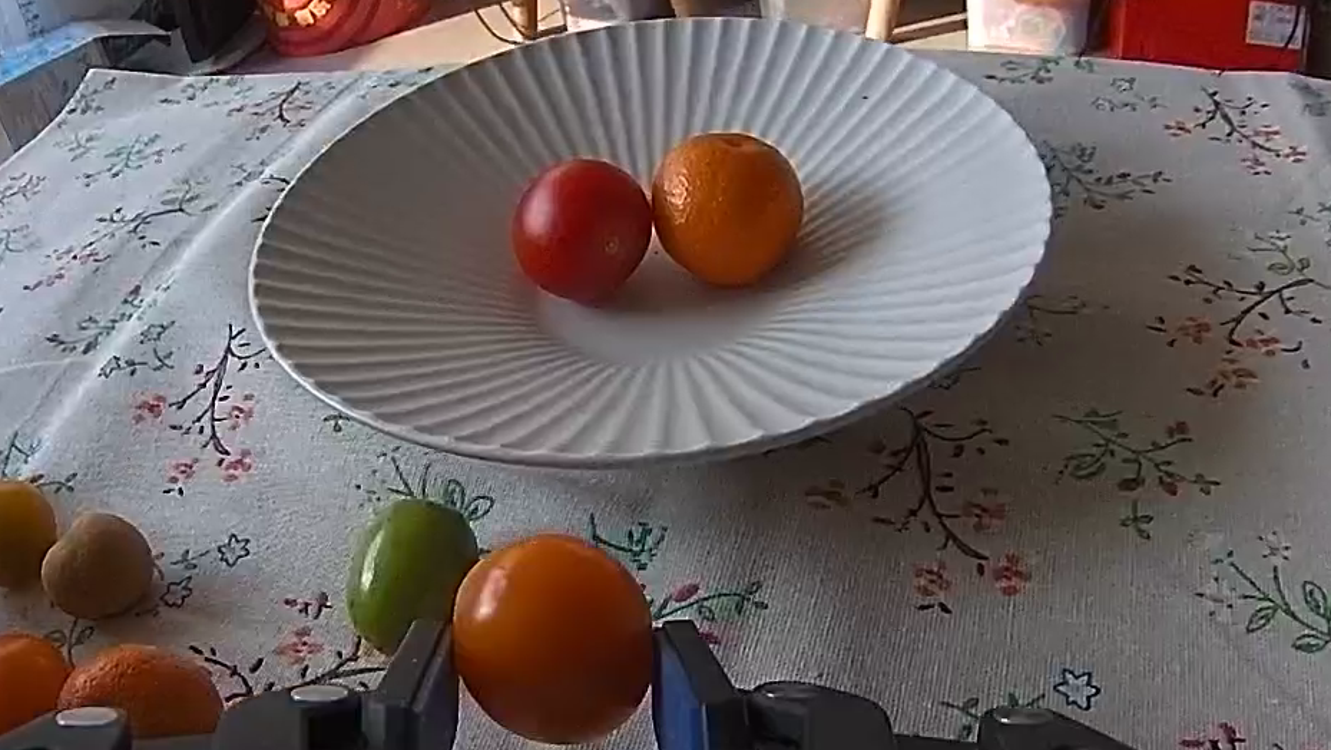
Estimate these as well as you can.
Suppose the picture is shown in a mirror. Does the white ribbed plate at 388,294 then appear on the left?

No.

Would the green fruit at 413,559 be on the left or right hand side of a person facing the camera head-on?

Right.

